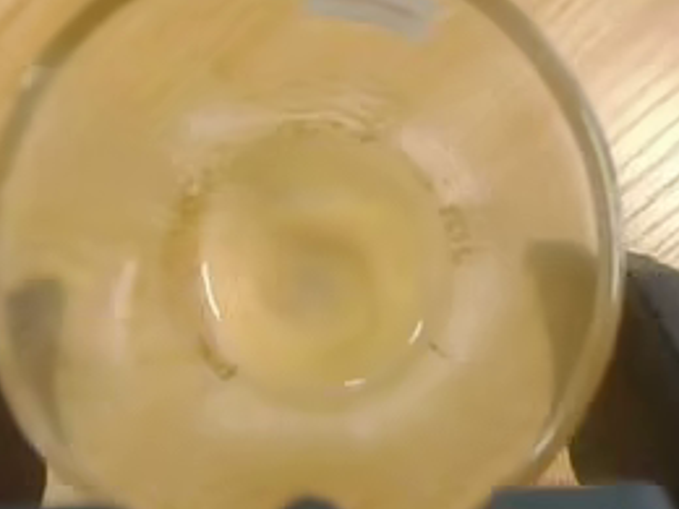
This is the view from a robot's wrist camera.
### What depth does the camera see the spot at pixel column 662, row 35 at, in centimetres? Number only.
16.8

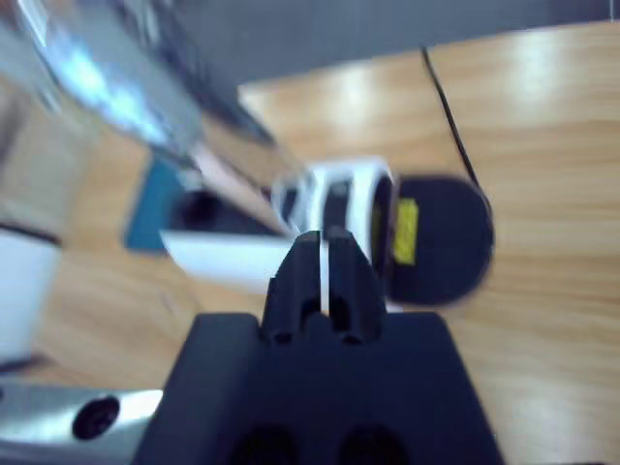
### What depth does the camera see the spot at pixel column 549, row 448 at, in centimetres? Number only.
26.8

